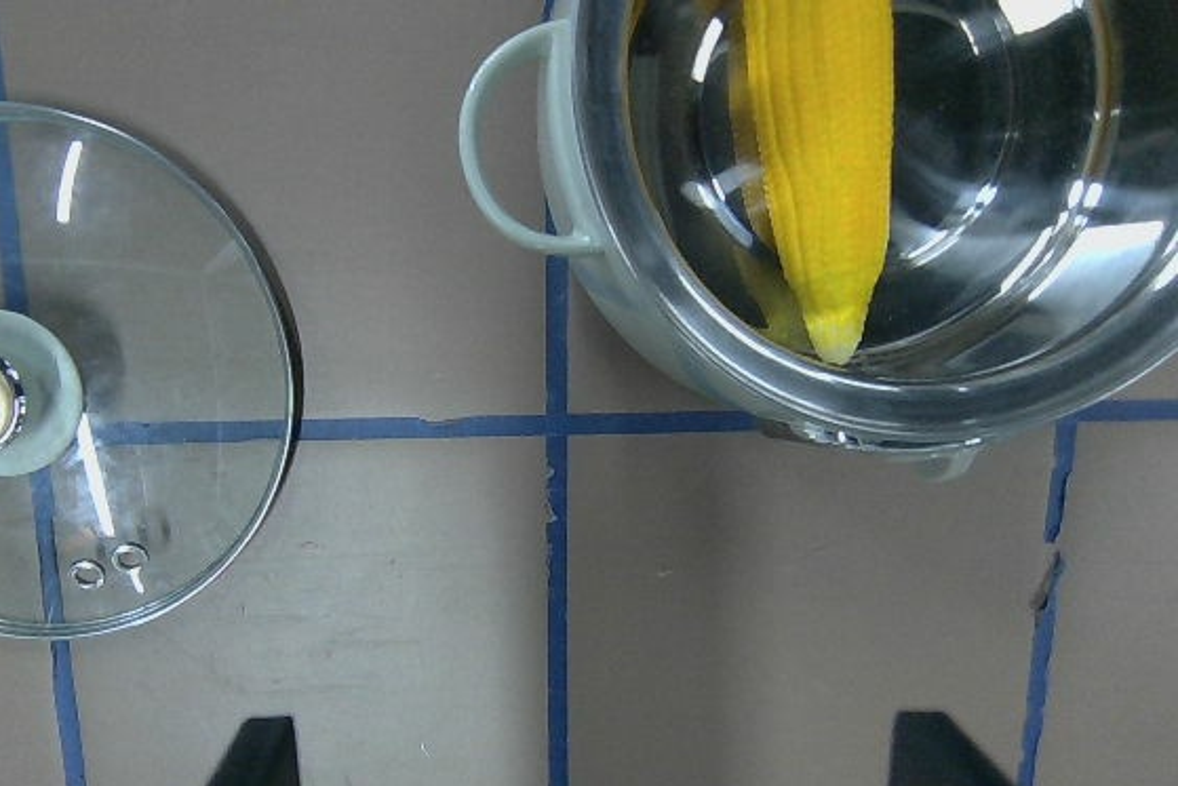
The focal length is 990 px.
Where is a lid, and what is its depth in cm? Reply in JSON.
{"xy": [51, 403], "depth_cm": 40.7}
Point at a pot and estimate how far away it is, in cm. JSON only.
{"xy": [570, 247], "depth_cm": 32.1}
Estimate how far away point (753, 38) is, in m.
0.351
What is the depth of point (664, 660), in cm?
48.4
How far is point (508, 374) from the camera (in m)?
0.454
